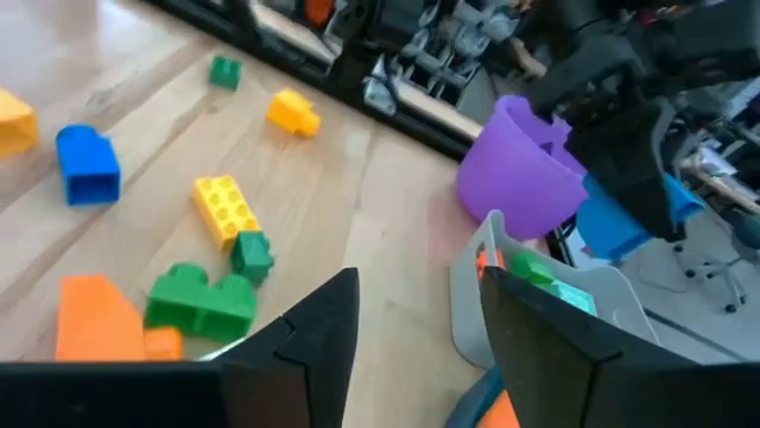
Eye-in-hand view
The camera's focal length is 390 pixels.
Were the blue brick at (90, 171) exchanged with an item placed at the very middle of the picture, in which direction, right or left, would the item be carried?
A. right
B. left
B
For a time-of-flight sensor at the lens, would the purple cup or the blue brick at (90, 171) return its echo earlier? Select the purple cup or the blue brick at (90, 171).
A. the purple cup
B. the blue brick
B
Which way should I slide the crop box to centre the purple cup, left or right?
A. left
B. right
B
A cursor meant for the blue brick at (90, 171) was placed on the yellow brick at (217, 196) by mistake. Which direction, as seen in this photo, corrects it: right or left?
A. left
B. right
A
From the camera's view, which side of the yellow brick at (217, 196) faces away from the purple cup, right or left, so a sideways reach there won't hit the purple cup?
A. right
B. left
B
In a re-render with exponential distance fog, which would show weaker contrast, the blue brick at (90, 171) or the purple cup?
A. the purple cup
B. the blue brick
A
